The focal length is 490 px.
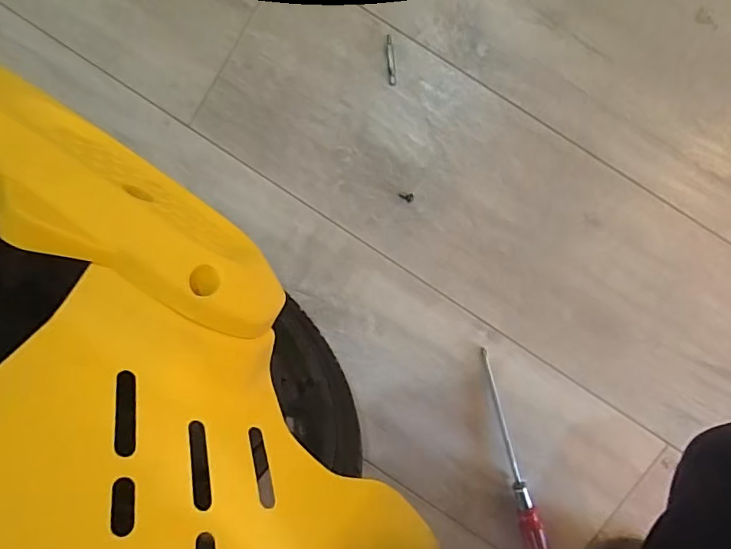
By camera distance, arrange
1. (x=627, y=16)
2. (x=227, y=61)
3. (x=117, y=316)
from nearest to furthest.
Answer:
(x=117, y=316) < (x=627, y=16) < (x=227, y=61)

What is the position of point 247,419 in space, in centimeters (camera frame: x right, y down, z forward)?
(-6.6, 8.1, 27.5)

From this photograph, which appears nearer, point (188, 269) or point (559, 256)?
point (188, 269)

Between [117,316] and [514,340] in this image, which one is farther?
[514,340]

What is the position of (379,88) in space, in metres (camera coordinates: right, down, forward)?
(0.014, -0.189, 0.501)

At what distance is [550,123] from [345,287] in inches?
10.45

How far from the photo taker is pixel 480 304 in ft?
1.694

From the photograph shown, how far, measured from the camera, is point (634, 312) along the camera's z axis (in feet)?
1.647

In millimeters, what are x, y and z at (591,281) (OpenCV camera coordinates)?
(231, 7, 503)

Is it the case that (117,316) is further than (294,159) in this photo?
No

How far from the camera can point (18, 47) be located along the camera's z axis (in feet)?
1.731

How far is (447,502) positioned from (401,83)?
0.448 meters

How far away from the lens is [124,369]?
0.246m

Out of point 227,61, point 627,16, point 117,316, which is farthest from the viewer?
point 227,61

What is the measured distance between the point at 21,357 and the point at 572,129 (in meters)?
0.481

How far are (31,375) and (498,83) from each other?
1.500ft

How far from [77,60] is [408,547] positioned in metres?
0.568

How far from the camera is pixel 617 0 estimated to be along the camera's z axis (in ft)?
1.503

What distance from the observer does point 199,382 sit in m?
0.264

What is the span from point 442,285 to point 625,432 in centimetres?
24.3

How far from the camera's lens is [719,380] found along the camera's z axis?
1.636 feet

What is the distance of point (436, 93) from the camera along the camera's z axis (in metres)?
0.499

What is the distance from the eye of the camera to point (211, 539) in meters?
0.220
